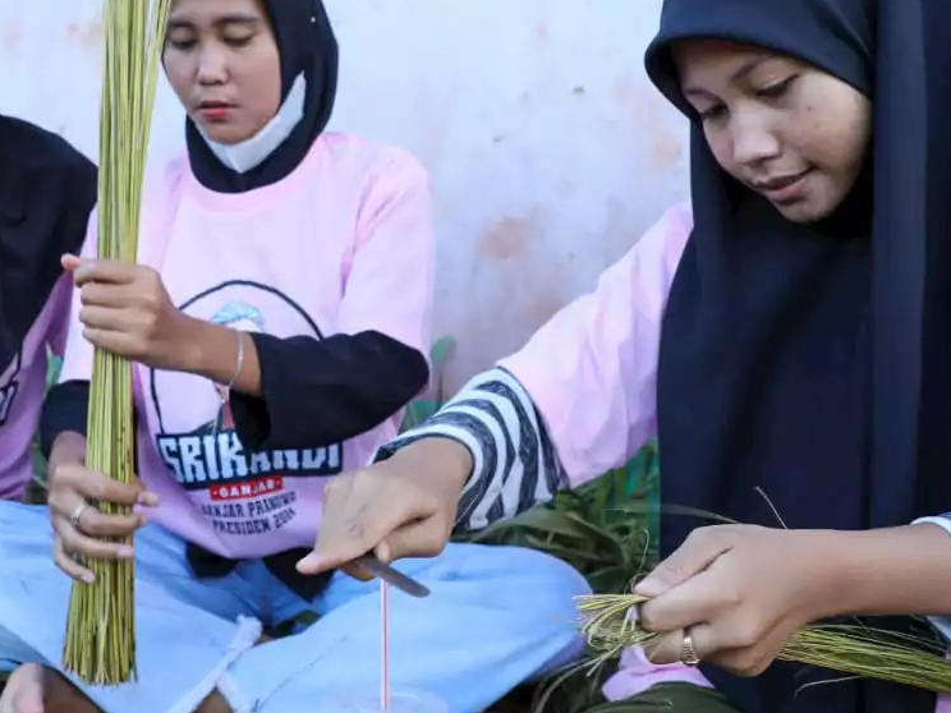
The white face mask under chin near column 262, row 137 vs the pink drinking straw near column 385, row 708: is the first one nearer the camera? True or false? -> False.
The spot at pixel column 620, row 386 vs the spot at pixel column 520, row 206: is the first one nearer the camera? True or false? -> True.
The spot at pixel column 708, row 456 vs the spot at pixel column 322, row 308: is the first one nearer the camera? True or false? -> True.
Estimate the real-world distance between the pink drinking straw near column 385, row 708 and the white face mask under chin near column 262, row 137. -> 0.60 m.
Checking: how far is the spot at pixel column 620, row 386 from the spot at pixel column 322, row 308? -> 0.34 m.
